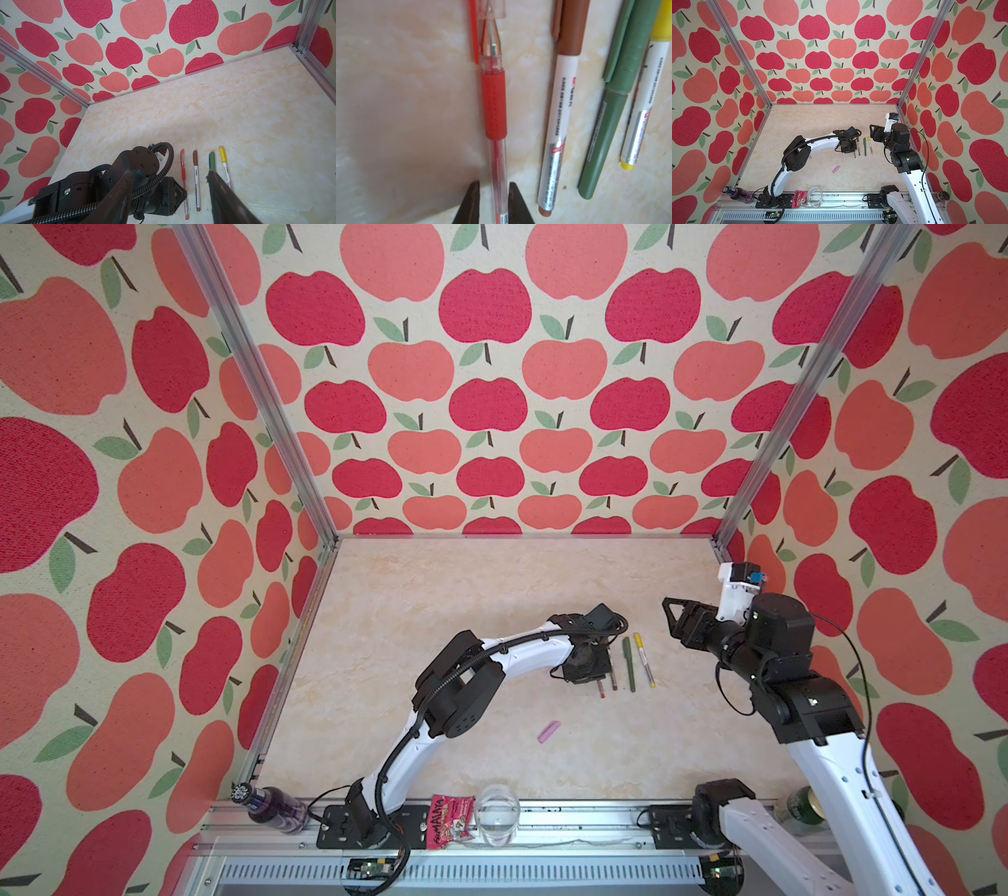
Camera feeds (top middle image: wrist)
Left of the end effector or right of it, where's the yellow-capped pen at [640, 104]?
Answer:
right
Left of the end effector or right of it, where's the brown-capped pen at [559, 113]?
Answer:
right
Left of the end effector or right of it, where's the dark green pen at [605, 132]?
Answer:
right
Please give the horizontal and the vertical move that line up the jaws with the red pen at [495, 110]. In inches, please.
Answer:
right by 0.1, up by 1.8
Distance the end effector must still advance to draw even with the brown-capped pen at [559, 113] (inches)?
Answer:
0.7
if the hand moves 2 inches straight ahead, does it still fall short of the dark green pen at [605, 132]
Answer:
no
